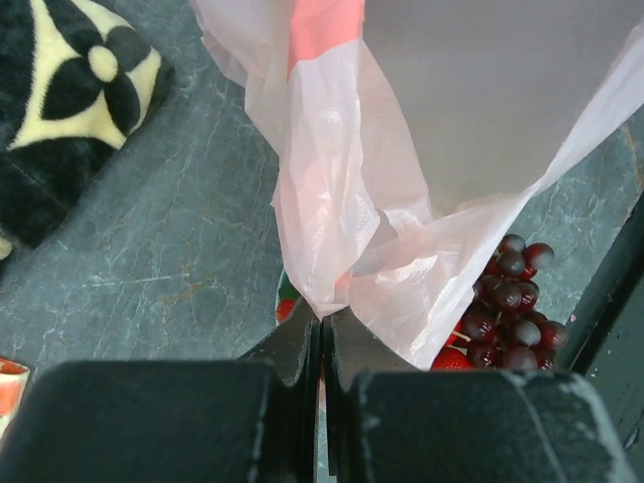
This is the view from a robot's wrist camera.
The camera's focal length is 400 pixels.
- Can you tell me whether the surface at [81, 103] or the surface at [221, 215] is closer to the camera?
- It looks like the surface at [81, 103] is nearer.
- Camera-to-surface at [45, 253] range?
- The camera is 34 cm from the surface at [45, 253].
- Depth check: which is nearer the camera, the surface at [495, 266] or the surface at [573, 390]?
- It looks like the surface at [573, 390] is nearer.
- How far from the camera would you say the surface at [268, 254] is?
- It's roughly 35 cm from the lens.
